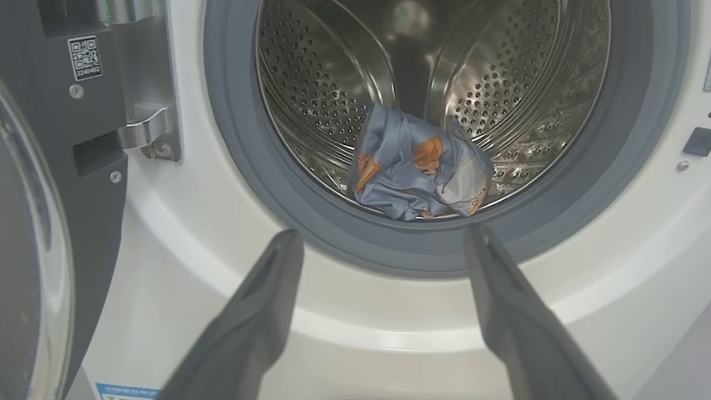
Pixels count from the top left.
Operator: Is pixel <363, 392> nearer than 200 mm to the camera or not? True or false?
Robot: false
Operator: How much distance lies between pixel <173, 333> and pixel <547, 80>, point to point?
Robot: around 591 mm
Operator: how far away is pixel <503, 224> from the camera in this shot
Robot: around 368 mm
